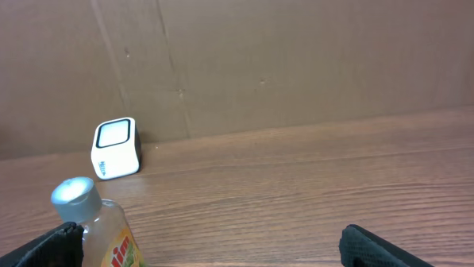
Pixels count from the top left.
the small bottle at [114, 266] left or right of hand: Left.
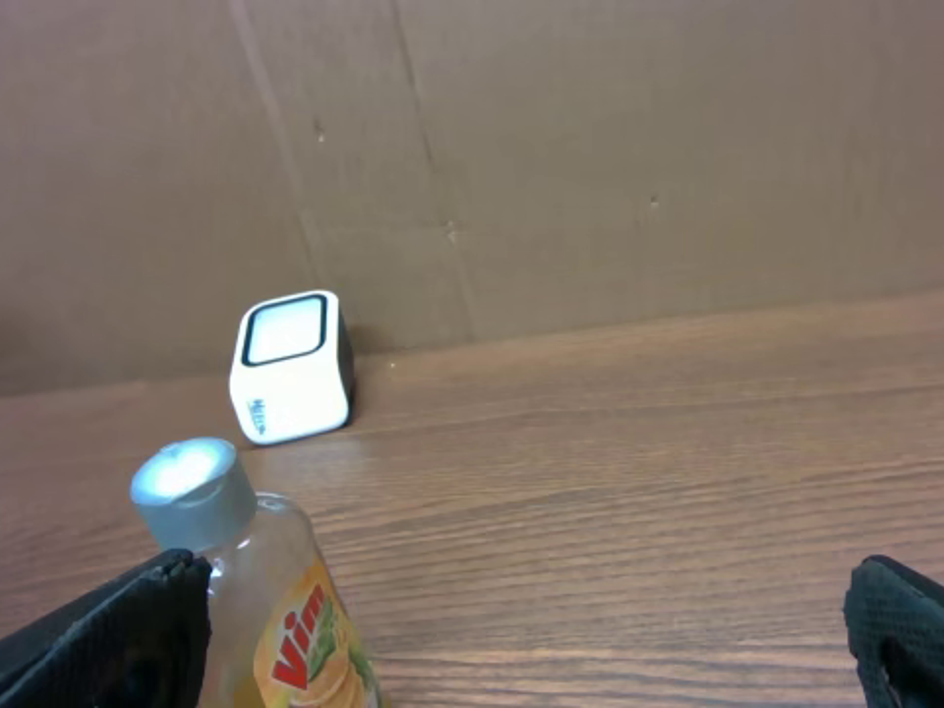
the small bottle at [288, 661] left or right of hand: Left.
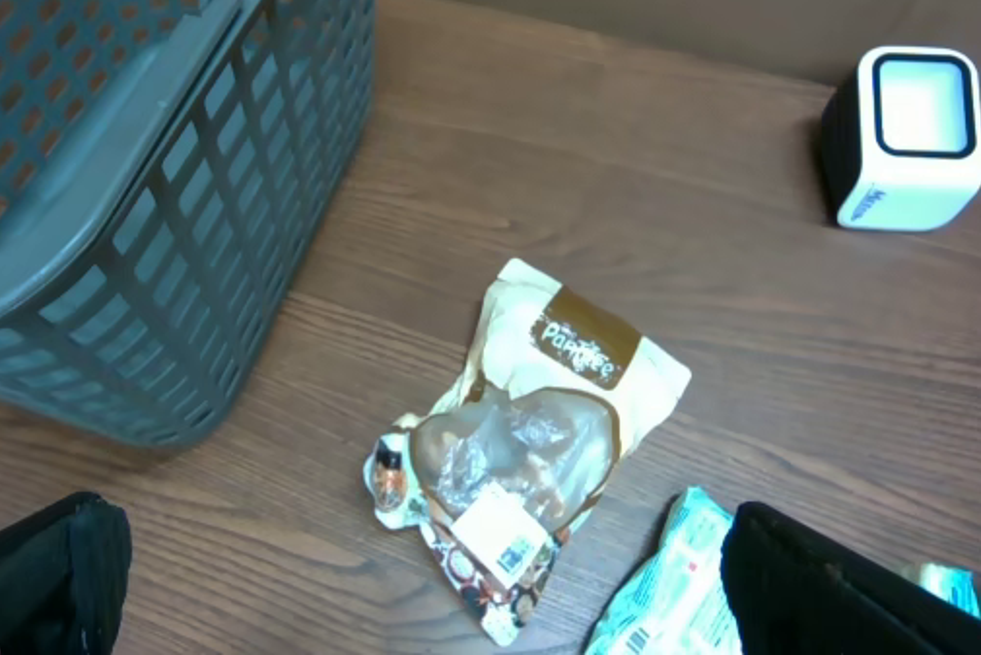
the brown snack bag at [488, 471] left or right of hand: Right.
